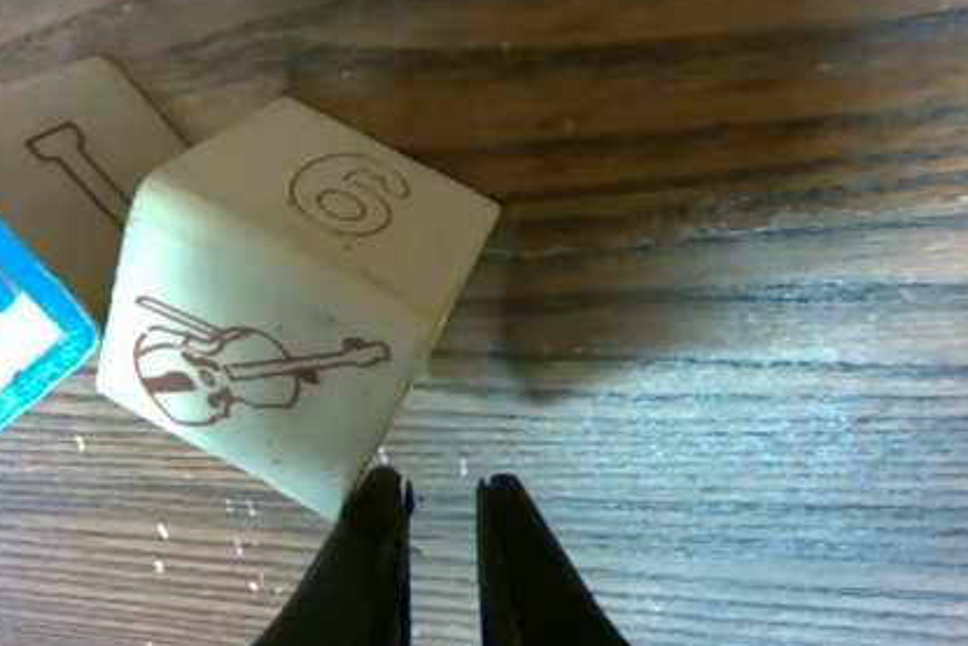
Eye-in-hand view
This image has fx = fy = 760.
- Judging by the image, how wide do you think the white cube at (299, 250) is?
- about 0.031 m
